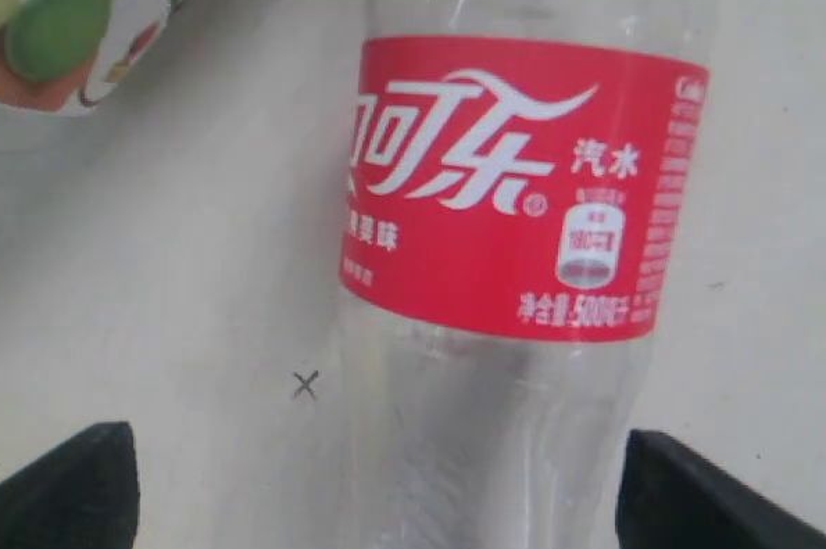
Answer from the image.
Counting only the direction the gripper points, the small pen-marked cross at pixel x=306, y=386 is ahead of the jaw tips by 5.9 centimeters.
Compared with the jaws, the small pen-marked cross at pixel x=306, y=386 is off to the left.
